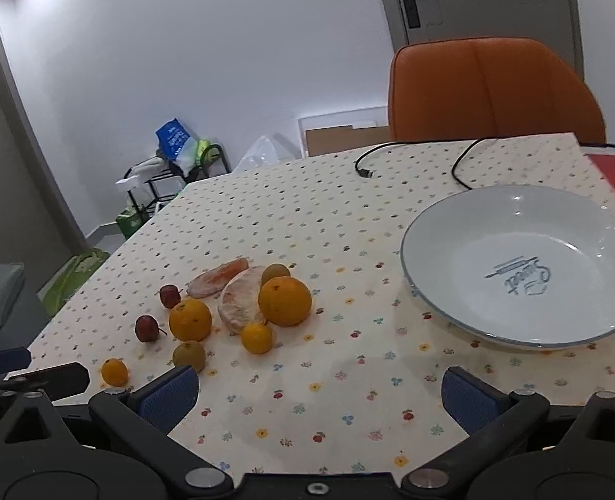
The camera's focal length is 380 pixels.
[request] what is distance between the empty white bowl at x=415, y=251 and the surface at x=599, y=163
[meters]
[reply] They're about 0.37m apart.
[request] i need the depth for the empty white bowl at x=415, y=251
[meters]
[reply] It's roughly 0.30m from the lens.
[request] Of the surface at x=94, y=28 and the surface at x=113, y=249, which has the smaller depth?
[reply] It looks like the surface at x=94, y=28 is nearer.
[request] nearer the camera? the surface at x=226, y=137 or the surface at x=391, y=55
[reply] Should be the surface at x=391, y=55.
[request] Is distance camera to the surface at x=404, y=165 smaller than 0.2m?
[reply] No
